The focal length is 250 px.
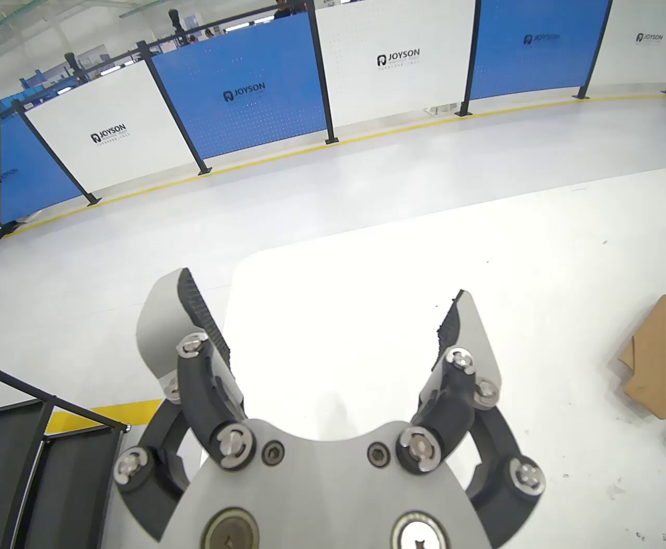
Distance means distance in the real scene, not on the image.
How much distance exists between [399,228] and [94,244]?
2695mm

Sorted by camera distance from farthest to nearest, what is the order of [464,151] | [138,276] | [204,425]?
[464,151] → [138,276] → [204,425]

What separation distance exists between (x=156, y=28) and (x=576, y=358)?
3.544 meters

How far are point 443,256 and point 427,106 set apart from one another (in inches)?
121.80

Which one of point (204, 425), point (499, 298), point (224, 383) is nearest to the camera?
point (204, 425)

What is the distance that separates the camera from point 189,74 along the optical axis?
6.983 feet

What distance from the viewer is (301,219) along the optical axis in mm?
1759

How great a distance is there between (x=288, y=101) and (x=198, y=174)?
1.229m

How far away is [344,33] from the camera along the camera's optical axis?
210.5 centimetres

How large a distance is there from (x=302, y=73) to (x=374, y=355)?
286.4 cm

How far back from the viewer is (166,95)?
2.201 m

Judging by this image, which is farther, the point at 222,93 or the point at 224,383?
the point at 222,93

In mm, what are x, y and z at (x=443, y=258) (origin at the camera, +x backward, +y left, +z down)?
(-362, -174, -33)

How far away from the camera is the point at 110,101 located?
7.040ft

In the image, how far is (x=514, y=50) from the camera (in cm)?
225.0

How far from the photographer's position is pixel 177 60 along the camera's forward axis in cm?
204.2

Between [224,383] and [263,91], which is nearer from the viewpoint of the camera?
[224,383]

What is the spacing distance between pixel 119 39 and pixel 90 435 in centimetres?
329.1

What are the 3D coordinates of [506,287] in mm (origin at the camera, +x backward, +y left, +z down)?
(-311, -233, 8)

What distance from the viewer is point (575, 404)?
0.699 ft

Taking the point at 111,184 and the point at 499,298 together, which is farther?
the point at 111,184

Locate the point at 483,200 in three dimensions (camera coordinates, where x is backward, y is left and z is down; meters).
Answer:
(-1.579, -1.031, -0.525)

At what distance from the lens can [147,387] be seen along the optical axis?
42.98 inches
